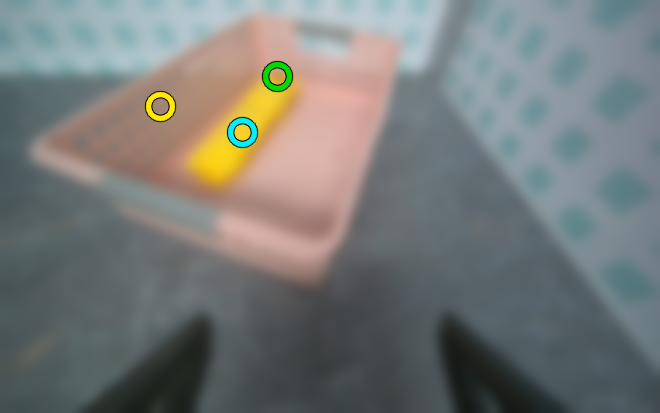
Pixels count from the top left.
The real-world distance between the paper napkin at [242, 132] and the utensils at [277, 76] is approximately 12.3 centimetres.
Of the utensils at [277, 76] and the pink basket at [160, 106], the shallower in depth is the pink basket.
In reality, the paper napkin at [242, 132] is 4.6 centimetres wide.
